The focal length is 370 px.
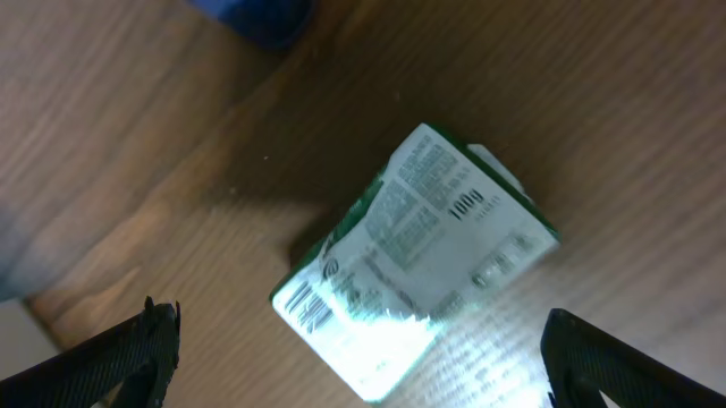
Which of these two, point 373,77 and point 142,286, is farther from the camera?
point 142,286

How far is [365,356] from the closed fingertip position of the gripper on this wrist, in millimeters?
33

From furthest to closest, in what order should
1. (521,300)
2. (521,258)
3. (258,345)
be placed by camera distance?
(258,345) → (521,300) → (521,258)

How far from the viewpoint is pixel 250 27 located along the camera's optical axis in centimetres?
14.7

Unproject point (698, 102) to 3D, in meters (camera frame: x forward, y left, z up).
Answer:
(0.122, -0.113, 0.033)

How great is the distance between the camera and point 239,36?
152mm

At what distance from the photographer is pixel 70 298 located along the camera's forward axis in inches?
7.23

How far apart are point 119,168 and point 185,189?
3.6 centimetres

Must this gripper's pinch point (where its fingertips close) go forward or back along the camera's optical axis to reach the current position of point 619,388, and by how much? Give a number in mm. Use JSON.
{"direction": "back", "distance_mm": 27}

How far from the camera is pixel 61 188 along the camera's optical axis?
0.18m

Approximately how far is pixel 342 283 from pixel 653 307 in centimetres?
11.2

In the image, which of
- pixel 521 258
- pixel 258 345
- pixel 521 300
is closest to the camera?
pixel 521 258

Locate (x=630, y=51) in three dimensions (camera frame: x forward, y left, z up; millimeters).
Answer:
(124, -92, 51)

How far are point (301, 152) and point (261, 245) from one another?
0.04 m

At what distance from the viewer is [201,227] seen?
16.4 cm

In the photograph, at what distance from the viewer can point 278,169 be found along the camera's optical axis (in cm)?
15.4

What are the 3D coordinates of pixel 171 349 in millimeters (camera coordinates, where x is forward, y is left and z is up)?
(94, 48, -38)

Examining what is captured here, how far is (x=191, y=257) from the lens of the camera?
16.7 cm

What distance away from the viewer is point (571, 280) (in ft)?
0.44

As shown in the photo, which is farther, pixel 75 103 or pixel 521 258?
pixel 75 103

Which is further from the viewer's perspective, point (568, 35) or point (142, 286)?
point (142, 286)

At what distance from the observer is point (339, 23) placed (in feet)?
0.47

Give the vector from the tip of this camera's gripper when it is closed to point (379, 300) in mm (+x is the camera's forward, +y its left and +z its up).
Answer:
(24, -7, 3)

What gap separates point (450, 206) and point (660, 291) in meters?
0.09

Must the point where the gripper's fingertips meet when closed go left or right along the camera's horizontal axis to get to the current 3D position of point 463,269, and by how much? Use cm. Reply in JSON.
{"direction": "right", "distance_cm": 3.2}

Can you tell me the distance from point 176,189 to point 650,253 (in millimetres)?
190

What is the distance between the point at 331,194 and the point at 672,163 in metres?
0.12
